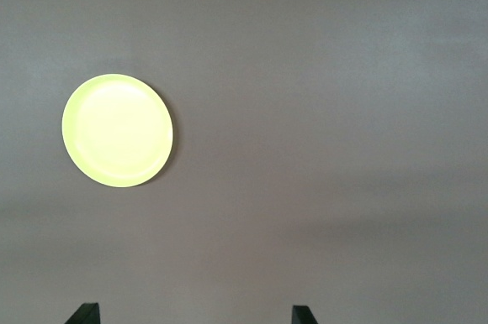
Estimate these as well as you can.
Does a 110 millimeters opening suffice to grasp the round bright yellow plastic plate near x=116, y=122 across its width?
No

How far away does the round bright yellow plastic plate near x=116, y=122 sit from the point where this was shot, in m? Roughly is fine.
0.54 meters

